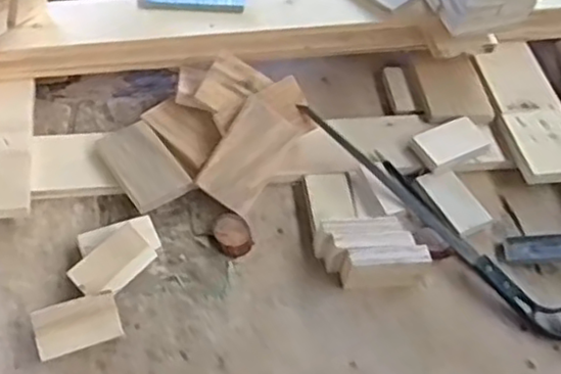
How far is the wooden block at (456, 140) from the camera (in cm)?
71.4
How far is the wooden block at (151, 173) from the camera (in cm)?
68.6
